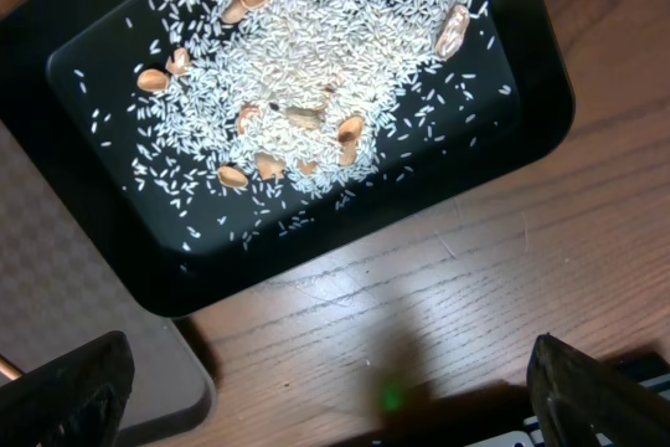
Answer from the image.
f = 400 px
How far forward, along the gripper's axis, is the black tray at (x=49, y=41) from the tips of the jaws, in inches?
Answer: 7 in
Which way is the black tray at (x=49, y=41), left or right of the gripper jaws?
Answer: Left
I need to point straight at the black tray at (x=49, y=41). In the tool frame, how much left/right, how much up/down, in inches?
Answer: Left 6 in; up 3 in
